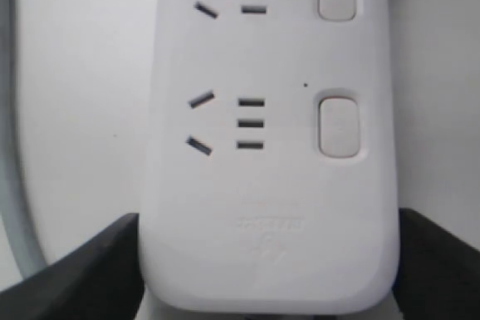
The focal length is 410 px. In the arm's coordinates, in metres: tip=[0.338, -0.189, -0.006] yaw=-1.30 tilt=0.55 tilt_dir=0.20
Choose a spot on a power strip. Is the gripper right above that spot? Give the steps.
Power strip: pixel (266, 175)
Spot straight below the gripper: (269, 257)
Gap right in the image ≈ -0.001 m
Gap up in the image ≈ 0.021 m
Image right, in the arm's axes = (cos(yaw), sin(yaw)) = (cos(-1.30), sin(-1.30)) = (0.267, -0.964)
Image up, in the arm's axes = (-sin(yaw), cos(yaw)) = (0.964, 0.267)
Move = gap right × image right + gap up × image up = -0.001 × (0.267, -0.964) + 0.021 × (0.964, 0.267) = (0.020, 0.007) m
New position = tip + move = (0.338, -0.189) + (0.020, 0.007) = (0.358, -0.182) m
Length of the move = √(0.020² + 0.007²) = 0.021 m
Lined up (within 0.02 m)? 0.021 ≥ 0.02, so no
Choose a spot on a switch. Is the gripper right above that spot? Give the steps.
Switch: pixel (339, 126)
Spot straight below the gripper: (269, 257)
Gap right in the image ≈ 0.018 m
Gap up in the image ≈ 0.035 m
Image right, in the arm's axes = (cos(yaw), sin(yaw)) = (cos(-1.30), sin(-1.30)) = (0.267, -0.964)
Image up, in the arm's axes = (-sin(yaw), cos(yaw)) = (0.964, 0.267)
Move = gap right × image right + gap up × image up = 0.018 × (0.267, -0.964) + 0.035 × (0.964, 0.267) = (0.039, -0.008) m
New position = tip + move = (0.338, -0.189) + (0.039, -0.008) = (0.377, -0.197) m
Length of the move = √(0.039² + (-0.008)²) = 0.040 m
Lined up (within 0.02 m)? 0.040 ≥ 0.02, so no
